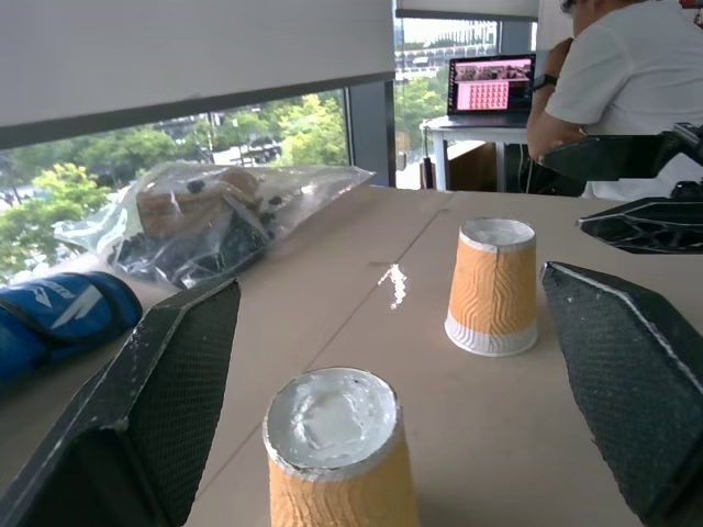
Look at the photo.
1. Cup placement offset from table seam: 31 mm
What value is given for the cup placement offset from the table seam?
The cup placement offset is given as 31 mm.
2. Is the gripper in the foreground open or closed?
The gripper is open, with its two jaws spread apart.
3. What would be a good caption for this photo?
A gripper reaches over a table with two upside-down paper cups near a window.
4. Which sits closer to the camera, the laptop at (x=491, y=83) or the person at (x=615, y=82), in this frame?
person
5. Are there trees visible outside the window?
Yes, green trees can be seen outside the window.
6. Let me know the depth of the spot at pixel (x=614, y=217). Measure in centimeters.
21.8
7. Which one is more in the foreground, the spot at pixel (x=581, y=343) or the spot at pixel (x=170, y=282)?
spot at pixel (x=581, y=343)
